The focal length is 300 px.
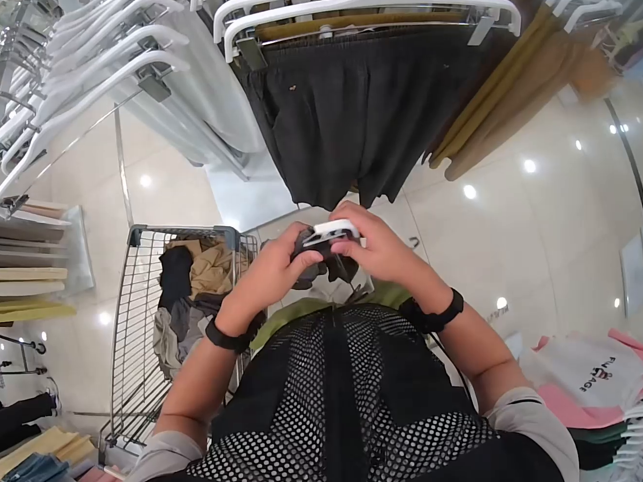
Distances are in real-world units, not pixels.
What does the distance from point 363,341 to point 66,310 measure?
2008mm

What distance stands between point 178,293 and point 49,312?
150.9 centimetres

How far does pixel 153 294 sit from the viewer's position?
0.93 meters

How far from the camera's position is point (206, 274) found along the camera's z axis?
954mm

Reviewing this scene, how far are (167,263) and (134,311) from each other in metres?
0.22

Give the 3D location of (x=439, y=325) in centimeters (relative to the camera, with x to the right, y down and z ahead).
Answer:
(18.8, 13.4, 43.7)

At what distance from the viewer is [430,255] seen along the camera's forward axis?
1580 millimetres

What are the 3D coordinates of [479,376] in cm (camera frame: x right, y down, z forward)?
(26.6, 22.6, 41.3)

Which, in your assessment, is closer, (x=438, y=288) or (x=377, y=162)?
(x=438, y=288)

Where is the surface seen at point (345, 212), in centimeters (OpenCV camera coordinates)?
(3.3, -3.9, 42.0)

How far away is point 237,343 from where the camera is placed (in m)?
0.41

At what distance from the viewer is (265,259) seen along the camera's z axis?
0.42 metres

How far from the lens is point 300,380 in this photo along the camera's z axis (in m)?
0.33

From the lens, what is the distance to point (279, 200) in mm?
1471

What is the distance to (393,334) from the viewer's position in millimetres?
440

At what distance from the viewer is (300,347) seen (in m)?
0.39

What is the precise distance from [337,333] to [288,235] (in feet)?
0.51

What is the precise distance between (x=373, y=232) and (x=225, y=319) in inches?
9.52

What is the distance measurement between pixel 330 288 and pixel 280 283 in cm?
114.7
